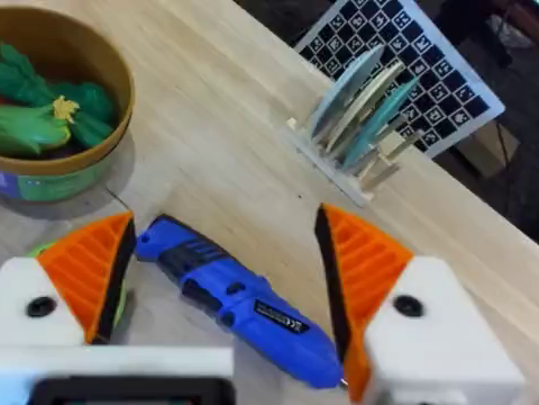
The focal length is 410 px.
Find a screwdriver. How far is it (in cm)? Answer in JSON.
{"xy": [237, 299], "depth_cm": 33.1}
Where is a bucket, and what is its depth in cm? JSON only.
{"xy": [29, 169], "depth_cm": 26.9}
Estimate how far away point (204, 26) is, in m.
0.51
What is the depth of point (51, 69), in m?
0.36
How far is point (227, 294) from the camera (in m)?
0.33
